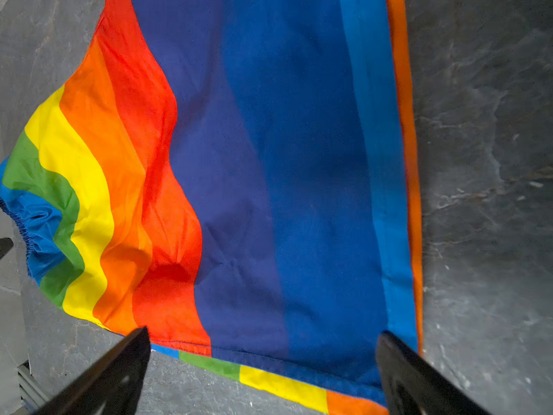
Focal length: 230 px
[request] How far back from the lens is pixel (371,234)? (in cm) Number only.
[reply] 14.1
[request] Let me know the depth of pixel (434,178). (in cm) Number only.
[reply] 12.9
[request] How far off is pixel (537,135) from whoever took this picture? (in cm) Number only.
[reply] 11.1
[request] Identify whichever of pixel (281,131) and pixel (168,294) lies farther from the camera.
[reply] pixel (168,294)
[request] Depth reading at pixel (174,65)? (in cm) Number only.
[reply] 16.9
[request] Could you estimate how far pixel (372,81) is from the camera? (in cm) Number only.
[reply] 13.2
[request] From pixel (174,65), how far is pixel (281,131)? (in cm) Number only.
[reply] 9.8
